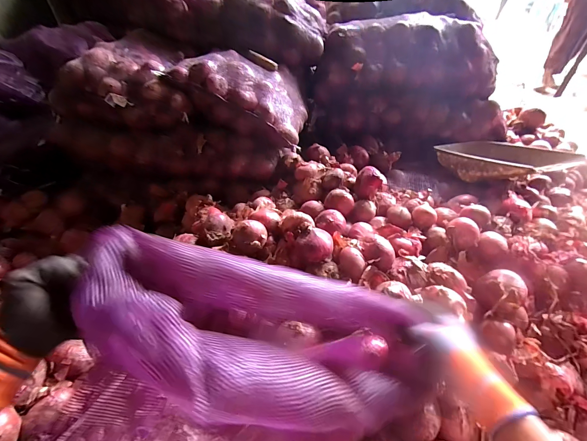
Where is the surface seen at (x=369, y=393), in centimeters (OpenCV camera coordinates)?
(8.8, 20.0, 33.4)

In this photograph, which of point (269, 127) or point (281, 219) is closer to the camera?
point (281, 219)

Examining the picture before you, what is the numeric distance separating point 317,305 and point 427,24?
1.272m

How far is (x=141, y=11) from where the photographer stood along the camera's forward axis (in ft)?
3.336

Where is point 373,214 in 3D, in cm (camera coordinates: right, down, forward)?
(24.1, -1.8, 86.6)

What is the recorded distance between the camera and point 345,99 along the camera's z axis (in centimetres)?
120.5

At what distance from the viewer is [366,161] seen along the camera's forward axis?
1118 mm

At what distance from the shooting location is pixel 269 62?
1.005 m

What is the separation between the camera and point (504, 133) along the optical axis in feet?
4.189

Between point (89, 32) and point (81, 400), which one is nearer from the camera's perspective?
point (81, 400)

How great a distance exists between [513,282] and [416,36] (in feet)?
3.088

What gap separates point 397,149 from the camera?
4.073 ft

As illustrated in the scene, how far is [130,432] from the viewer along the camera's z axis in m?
0.602

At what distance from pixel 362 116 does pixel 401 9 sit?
0.567m

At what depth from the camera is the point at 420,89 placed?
1128 mm

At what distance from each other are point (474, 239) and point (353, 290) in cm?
57.0

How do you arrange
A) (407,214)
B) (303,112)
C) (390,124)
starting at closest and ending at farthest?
(407,214) → (303,112) → (390,124)

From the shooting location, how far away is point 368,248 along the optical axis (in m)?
0.701

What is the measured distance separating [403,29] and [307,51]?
375mm

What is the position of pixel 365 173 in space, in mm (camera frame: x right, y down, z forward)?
(225, -145, 898)

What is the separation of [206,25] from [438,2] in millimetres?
1007

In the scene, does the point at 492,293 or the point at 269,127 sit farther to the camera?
the point at 269,127

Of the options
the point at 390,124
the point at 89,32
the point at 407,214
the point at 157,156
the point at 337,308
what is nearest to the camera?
the point at 337,308
